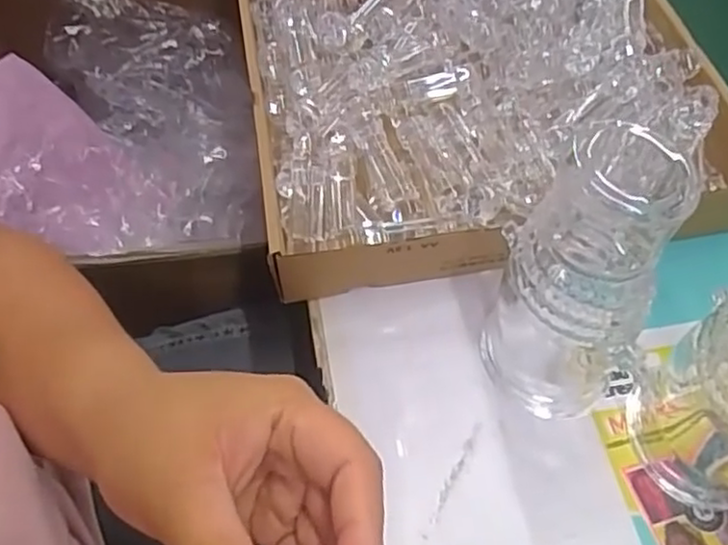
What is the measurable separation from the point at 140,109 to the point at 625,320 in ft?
2.048

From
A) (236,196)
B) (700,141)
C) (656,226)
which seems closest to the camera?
(656,226)

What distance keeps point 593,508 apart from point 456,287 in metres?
0.144

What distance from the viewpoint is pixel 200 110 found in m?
0.802

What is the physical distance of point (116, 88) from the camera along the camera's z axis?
78.1cm

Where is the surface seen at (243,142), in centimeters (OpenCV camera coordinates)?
(-13.2, -14.5, 73.7)

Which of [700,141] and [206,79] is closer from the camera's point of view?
[700,141]

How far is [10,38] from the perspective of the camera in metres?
0.780

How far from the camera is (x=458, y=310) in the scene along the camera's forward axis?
16.81 inches

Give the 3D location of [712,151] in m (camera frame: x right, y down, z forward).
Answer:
(0.225, -0.081, 0.445)

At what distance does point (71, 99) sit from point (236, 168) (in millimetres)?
216

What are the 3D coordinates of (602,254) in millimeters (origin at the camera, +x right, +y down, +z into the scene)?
(111, -10, 324)

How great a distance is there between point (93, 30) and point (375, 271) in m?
0.567

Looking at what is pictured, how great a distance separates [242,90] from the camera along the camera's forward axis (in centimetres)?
78.5

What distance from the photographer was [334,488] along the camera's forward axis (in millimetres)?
218

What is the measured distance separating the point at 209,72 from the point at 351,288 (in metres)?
0.500

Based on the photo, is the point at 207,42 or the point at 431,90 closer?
the point at 431,90

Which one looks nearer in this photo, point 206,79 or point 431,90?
point 431,90

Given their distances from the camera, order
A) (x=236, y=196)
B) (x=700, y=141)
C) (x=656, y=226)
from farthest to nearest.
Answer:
(x=236, y=196) → (x=700, y=141) → (x=656, y=226)

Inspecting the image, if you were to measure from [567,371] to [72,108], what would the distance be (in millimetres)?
649

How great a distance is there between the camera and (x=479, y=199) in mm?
404

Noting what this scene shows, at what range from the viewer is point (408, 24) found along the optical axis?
1.646 ft

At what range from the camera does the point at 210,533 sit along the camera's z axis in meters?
0.216
